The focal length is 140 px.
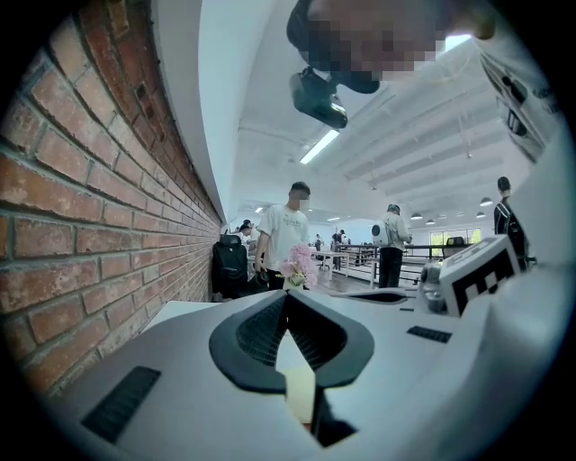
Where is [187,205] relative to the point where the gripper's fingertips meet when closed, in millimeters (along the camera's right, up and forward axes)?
(-591, 186, 570)

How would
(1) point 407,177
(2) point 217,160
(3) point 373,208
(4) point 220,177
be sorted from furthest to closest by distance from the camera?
(3) point 373,208 → (1) point 407,177 → (4) point 220,177 → (2) point 217,160

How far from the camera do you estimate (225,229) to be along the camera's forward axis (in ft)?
9.779

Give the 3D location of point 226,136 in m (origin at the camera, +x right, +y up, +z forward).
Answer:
(-0.463, 0.696, 0.856)

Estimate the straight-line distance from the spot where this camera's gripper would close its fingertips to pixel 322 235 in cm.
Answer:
486.5

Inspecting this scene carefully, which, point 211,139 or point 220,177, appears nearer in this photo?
point 211,139

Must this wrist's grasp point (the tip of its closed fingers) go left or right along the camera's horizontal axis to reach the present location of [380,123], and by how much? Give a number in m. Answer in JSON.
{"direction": "right", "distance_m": 1.905}

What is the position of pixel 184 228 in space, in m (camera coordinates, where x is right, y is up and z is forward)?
(-0.590, 0.001, 0.670)

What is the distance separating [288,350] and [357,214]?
500.9 centimetres

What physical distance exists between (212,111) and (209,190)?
26.33 inches

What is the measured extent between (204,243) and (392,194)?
649.8cm

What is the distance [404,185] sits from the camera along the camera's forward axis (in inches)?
163.09

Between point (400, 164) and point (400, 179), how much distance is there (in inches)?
33.72

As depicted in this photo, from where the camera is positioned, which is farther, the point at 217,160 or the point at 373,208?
the point at 373,208

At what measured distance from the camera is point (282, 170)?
11.686ft

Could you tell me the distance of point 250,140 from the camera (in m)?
2.392

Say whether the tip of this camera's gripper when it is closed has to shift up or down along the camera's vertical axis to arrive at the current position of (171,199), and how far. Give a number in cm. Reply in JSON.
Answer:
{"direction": "up", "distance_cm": 17.8}

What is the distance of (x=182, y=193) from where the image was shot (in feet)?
1.891

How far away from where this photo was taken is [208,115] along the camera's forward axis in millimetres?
357

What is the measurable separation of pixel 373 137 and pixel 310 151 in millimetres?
1582

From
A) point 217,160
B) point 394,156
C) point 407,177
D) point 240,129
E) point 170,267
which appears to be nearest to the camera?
point 170,267

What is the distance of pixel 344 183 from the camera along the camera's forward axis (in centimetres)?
430.1

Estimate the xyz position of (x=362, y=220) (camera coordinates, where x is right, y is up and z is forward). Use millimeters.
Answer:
(2860, 320, 4816)

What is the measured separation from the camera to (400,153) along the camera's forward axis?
273.4 centimetres

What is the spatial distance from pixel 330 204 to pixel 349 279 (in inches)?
92.20

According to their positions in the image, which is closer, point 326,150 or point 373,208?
point 326,150

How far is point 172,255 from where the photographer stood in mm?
516
